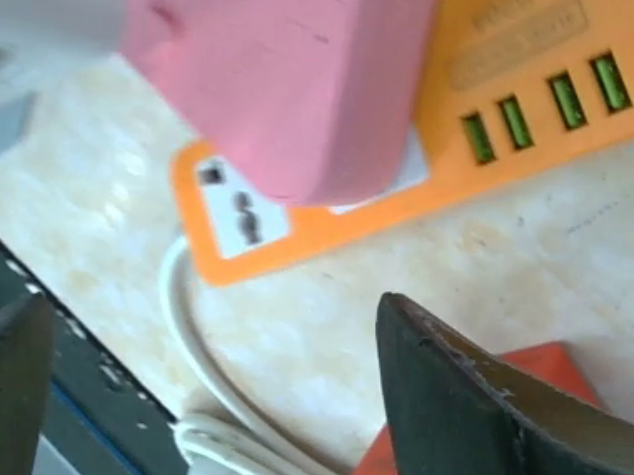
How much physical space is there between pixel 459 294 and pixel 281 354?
93 millimetres

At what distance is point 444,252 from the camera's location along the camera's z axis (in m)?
0.24

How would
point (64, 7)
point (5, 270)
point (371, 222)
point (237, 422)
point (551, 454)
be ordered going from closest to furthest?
point (551, 454), point (64, 7), point (371, 222), point (237, 422), point (5, 270)

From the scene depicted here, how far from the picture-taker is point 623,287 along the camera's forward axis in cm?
22.0

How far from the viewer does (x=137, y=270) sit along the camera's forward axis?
1.098 feet

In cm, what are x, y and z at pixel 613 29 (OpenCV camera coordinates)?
(5.9, -4.2, 15.1)

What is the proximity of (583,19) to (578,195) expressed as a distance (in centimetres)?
7.0

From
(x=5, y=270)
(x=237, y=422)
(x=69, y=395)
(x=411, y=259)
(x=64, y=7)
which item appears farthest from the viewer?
(x=69, y=395)

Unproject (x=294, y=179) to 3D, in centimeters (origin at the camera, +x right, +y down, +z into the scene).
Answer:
(-0.6, -1.4, 16.8)

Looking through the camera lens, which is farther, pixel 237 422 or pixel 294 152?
pixel 237 422

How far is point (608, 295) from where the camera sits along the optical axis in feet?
0.74

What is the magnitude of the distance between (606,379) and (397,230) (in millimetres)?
79

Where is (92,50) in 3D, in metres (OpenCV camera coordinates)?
(-0.043, -0.036, 0.134)

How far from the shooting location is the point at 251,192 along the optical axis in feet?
0.73

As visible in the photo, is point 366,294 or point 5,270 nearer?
point 366,294

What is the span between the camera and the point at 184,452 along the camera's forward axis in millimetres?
360

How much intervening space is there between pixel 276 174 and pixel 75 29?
0.200 ft

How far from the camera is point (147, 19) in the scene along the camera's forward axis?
7.72 inches

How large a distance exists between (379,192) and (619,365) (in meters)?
0.10

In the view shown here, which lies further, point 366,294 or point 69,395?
point 69,395

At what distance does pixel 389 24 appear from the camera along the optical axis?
16.7 cm

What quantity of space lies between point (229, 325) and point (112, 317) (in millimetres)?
80

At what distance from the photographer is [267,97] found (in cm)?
17.0
